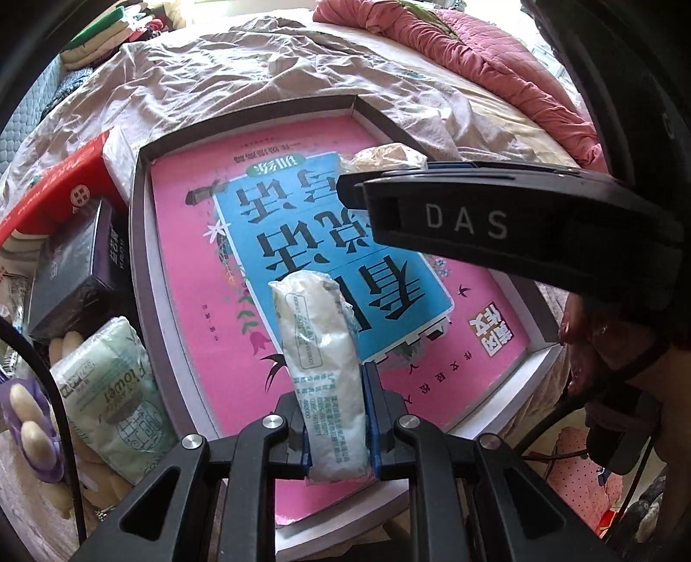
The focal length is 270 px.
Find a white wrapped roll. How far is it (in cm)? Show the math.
Location: (322, 372)
Endpoints: (292, 381), (360, 368)
Apparent span = √((360 - 292)² + (381 - 368)²) = 69 px
Physical span ≈ 2.2 cm
Distance = focal length × physical span / apparent span = 270 × 2.2 / 69 = 8.6 cm
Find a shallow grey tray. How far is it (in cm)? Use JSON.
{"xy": [143, 277], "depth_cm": 11.9}
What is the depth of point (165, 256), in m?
0.149
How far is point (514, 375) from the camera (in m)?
0.158
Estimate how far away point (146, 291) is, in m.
0.117
